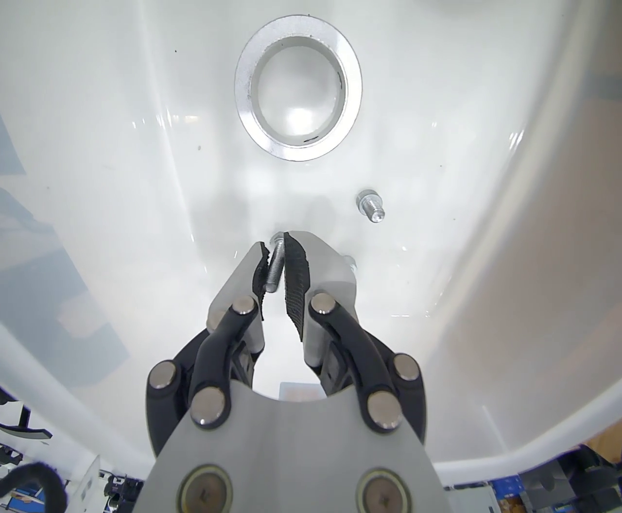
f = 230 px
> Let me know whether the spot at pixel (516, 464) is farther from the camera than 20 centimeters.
No
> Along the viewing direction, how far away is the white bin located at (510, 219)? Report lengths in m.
Somewhere near 0.124 meters.
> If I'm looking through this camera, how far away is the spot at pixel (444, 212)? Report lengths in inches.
Close to 5.0 inches.
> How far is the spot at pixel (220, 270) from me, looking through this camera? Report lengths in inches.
That's 6.2 inches.
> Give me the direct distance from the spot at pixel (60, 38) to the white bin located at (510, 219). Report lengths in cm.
Around 23.7 centimeters, point to point.
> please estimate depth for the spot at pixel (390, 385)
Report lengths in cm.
About 6.1 centimeters from the camera.
